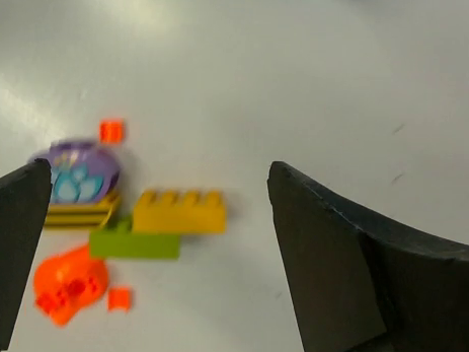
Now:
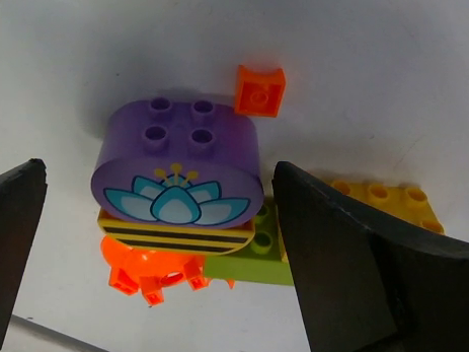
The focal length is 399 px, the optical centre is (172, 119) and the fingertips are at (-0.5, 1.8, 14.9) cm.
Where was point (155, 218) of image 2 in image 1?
[55, 200]
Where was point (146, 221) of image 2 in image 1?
[51, 203]
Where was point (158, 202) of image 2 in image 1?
[56, 185]
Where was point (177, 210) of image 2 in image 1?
[67, 191]
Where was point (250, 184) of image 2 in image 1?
[102, 164]
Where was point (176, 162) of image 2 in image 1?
[65, 153]
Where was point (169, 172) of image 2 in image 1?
[61, 159]
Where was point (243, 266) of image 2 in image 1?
[112, 240]
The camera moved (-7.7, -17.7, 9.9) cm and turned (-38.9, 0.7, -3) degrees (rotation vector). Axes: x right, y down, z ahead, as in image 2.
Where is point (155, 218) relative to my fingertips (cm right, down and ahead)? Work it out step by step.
In image 1: (55, 200)
Lens distortion: small
Corrected for the turn = (55, 200) rotated by (38.9, -0.7, 3) degrees = (40, -96)
Shift in y = -96 - 218 = -314 px
Pixels from centre = -96 - 119 = -215 px
Depth = (focal length * move down - pixels from centre * move ahead) / shift = (399 * (-17.7) - (-215) * 9.9) / (-314) = (-7062.3 - (-2128.5)) / (-314) = -4933.8 / (-314) = 15.7 cm
Right of the camera = (x - centre x) * depth / focal length = (155 - 172) * 15.7 / 399 = -0.7 cm
Down from the camera = (y - centre y) * depth / focal length = (218 - 119) * 15.7 / 399 = 3.9 cm
From the fingertips = (right, down, depth) - fingertips = (-0.7, 3.9, 15.7) - (-0.5, 1.8, 14.9) = (-0.2, 2.1, 0.8) cm
Between the fingers? no
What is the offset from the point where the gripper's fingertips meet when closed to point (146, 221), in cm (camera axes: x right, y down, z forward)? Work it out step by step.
In image 1: (51, 203)
Lens distortion: small
Corrected for the turn = (51, 203) rotated by (38.9, -0.7, 3) degrees = (36, -92)
Shift in y = -92 - 221 = -313 px
Pixels from centre = -92 - 119 = -211 px
Depth = (focal length * move down - pixels from centre * move ahead) / shift = (399 * (-17.7) - (-211) * 9.9) / (-313) = (-7062.3 - (-2088.9)) / (-313) = -4973.4 / (-313) = 15.9 cm
Right of the camera = (x - centre x) * depth / focal length = (146 - 172) * 15.9 / 399 = -1.0 cm
Down from the camera = (y - centre y) * depth / focal length = (221 - 119) * 15.9 / 399 = 4.1 cm
From the fingertips = (right, down, depth) - fingertips = (-1.0, 4.1, 15.9) - (-0.5, 1.8, 14.9) = (-0.5, 2.3, 1.0) cm
Between the fingers? no
